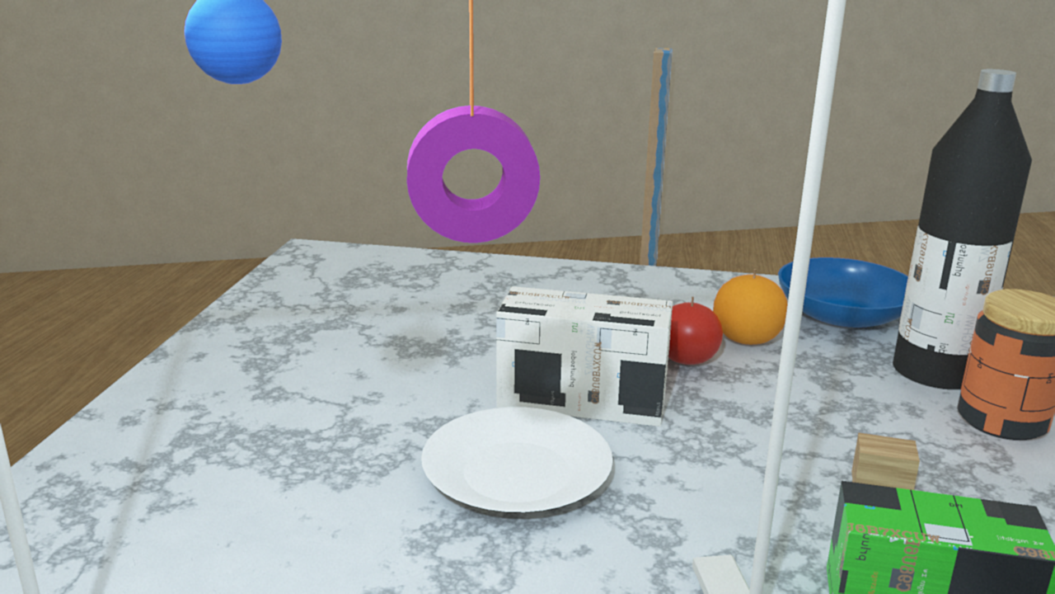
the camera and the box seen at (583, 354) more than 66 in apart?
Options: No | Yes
No
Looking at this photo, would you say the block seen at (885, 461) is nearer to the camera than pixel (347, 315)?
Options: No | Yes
Yes
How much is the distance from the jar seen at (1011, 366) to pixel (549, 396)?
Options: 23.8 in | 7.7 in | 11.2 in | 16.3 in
16.3 in
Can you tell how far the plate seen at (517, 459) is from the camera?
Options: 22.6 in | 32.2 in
32.2 in
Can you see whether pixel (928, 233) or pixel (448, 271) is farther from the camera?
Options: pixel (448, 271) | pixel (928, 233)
pixel (448, 271)
